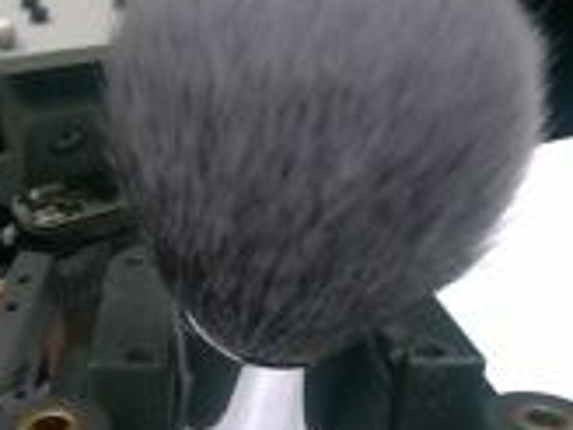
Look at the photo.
The spot at pixel (36,428) is how far from the camera?
[A] 0.048 meters [B] 0.034 meters [C] 0.094 meters [D] 0.067 meters
D
Which one's nearer, the spot at pixel (96,113) or the spot at pixel (445,424)?
[A] the spot at pixel (445,424) [B] the spot at pixel (96,113)
A
Which one's nearer, the spot at pixel (504,407) or the spot at pixel (43,117)?
[A] the spot at pixel (504,407) [B] the spot at pixel (43,117)
A
Based on this photo, what's the distance between the spot at pixel (525,201) and the spot at pixel (445,424)?
[A] 0.444 meters [B] 0.274 meters [C] 0.719 meters
A
What's the spatial distance between the spot at pixel (504,407) and the spot at pixel (96,113)?
[A] 0.109 meters [B] 0.162 meters
B
If I'm looking through this camera, how far away is the spot at pixel (525,201)?
[A] 1.651 meters [B] 0.500 meters [C] 0.745 meters [D] 1.109 meters
B
Tell me the distance between the camera and the spot at pixel (29,263).
[A] 0.193 meters [B] 0.117 meters
A
